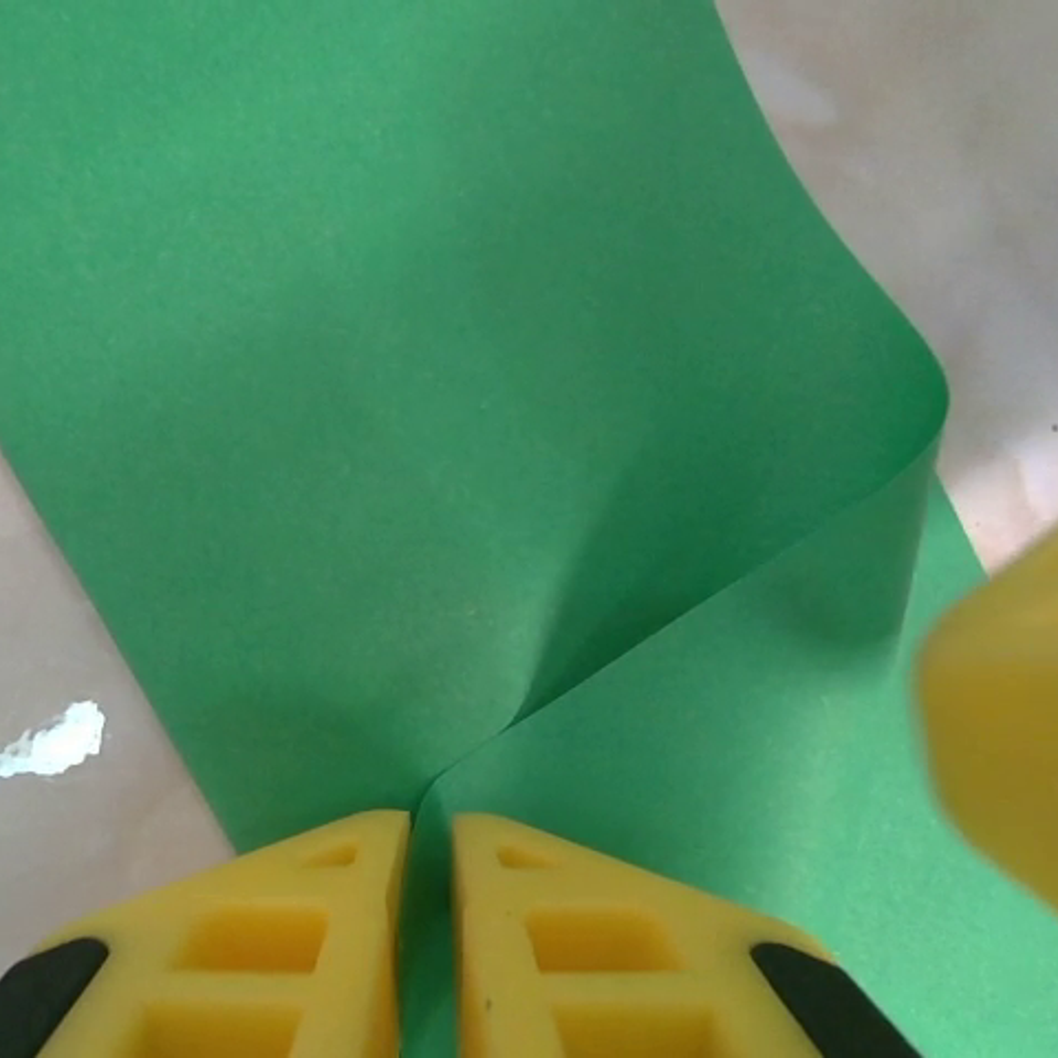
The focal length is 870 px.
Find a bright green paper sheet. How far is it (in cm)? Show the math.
Position in the image: (461, 417)
Edge pixels: (151, 697), (867, 275)
Apparent size = √((867 − 151)² + (697 − 275)²) = 831 px
Real size ≈ 9.6 cm
Depth = focal length × real size ÷ apparent size = 870 × 9.6 ÷ 831 = 10.1 cm
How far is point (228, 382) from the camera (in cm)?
8.9
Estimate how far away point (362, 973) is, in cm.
6.1
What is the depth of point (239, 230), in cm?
9.0
